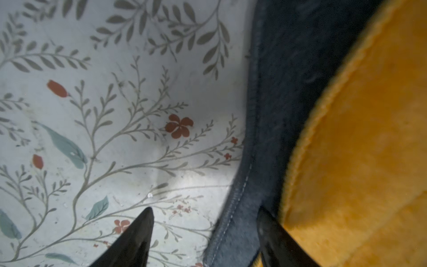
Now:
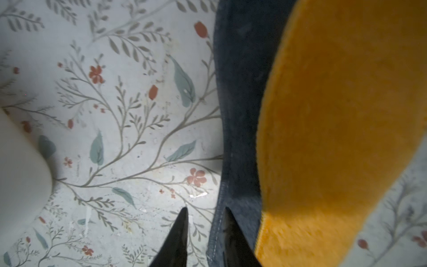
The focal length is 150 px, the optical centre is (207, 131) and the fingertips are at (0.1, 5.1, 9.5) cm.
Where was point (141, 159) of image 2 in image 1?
[61, 224]
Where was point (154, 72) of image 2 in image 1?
[27, 141]
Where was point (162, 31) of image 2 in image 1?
[13, 97]
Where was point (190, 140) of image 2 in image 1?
[100, 197]
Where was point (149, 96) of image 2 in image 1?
[35, 166]
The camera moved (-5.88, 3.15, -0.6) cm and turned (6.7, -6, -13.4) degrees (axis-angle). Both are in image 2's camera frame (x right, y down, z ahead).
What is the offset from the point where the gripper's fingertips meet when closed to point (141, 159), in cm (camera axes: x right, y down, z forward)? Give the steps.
In image 1: (61, 224)
Lens distortion: small
Corrected for the turn = (61, 224) rotated by (-6.7, 6, 13.4) degrees = (63, 204)
Disparity in x = 63 - 141 = -78 px
Pixels from centre = 63 - 207 = -144 px
Depth = (focal length * move right - pixels from centre * move ahead) / disparity = (150 * (-5.88) - (-144) * (-0.6)) / (-78) = (-882 - 86.4) / (-78) = -968.4 / (-78) = 12.4 cm
Right of the camera = (x - centre x) * depth / focal length = (141 - 207) * 12.4 / 150 = -5.5 cm
Down from the camera = (y - centre y) * depth / focal length = (159 - 131) * 12.4 / 150 = 2.3 cm
From the fingertips = (right, down, depth) - fingertips = (-5.5, 2.3, 12.4) - (0.1, 5.1, 9.5) = (-5.6, -2.8, 2.9) cm
Is that point where the fingertips would close? no
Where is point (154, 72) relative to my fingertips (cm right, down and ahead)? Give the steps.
In image 1: (27, 141)
Lens distortion: small
Corrected for the turn = (27, 141) rotated by (-6.7, 6, 13.4) degrees = (62, 121)
Disparity in x = 62 - 154 = -92 px
Pixels from centre = 62 - 207 = -145 px
Depth = (focal length * move right - pixels from centre * move ahead) / disparity = (150 * (-5.88) - (-145) * (-0.6)) / (-92) = (-882 - 87) / (-92) = -969 / (-92) = 10.5 cm
Right of the camera ≈ -3.7 cm
Down from the camera ≈ -3.8 cm
From the fingertips = (right, down, depth) - fingertips = (-3.7, -3.8, 10.5) - (0.1, 5.1, 9.5) = (-3.8, -8.9, 1.0) cm
Is that point where the fingertips would close? no
